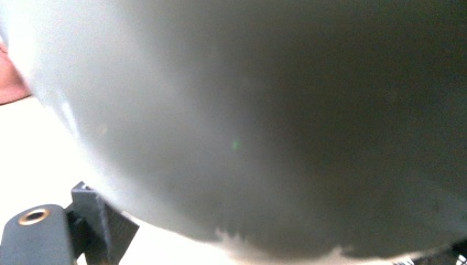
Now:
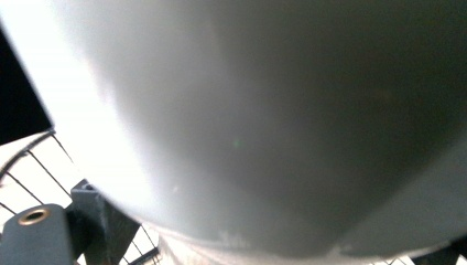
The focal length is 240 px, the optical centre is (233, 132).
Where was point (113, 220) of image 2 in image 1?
on the gripper
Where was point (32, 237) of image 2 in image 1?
on the gripper
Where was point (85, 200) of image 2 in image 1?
on the gripper
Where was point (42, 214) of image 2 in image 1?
on the gripper
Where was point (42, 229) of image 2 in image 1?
on the gripper
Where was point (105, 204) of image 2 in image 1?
on the gripper
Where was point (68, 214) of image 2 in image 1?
on the gripper
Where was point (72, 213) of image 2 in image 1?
on the gripper
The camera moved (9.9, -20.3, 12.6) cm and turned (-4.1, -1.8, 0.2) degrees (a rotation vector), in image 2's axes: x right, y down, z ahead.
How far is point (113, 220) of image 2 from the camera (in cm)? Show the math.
Same point in image 1: it moves with the camera, so can't triangulate
Depth by eye ≈ 6.6 cm
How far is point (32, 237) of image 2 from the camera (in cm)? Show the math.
Same point in image 1: it moves with the camera, so can't triangulate
Depth by eye ≈ 5.2 cm
